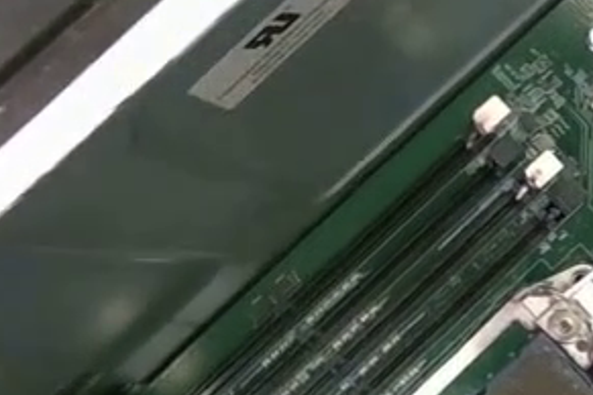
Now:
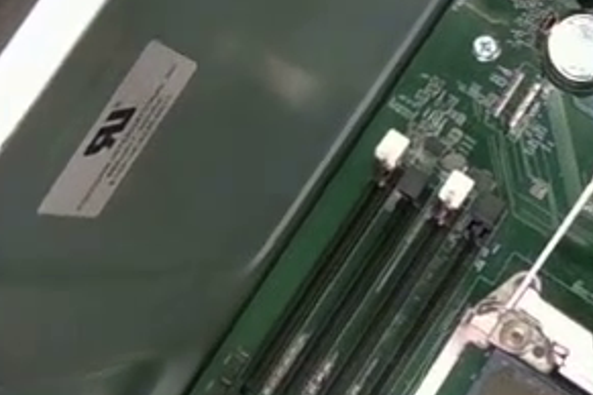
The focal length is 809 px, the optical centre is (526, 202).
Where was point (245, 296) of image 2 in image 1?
[311, 222]
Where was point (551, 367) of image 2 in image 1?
[590, 363]
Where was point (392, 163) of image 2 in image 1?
[487, 129]
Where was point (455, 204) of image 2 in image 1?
[538, 183]
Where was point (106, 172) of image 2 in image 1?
[254, 69]
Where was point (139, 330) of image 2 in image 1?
[217, 230]
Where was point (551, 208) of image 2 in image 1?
out of view
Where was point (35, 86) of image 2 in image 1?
out of view
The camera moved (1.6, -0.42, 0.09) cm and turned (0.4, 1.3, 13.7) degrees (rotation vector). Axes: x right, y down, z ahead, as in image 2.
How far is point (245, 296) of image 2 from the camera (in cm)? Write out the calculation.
In image 1: (311, 222)
Lens distortion: small
Corrected for the turn = (311, 222) rotated by (-0.4, -1.3, -13.7) degrees = (303, 281)
Shift in x = 303 - 245 = 58 px
Pixels from centre = 303 - 526 = -223 px
Depth = (focal length * move right - pixels from centre * move ahead) / shift = (809 * 1.6 - (-223) * 0.09) / 58 = (1294.4 - (-20.07)) / 58 = 1314.47 / 58 = 22.7 cm
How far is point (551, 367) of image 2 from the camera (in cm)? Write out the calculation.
In image 1: (590, 363)
Lens distortion: small
Corrected for the turn = (590, 363) rotated by (-0.4, -1.3, -13.7) degrees = (609, 351)
Shift in x = 609 - 551 = 58 px
Pixels from centre = 609 - 526 = 83 px
Depth = (focal length * move right - pixels from centre * move ahead) / shift = (809 * 1.6 - 83 * 0.09) / 58 = (1294.4 - 7.47) / 58 = 1286.93 / 58 = 22.2 cm
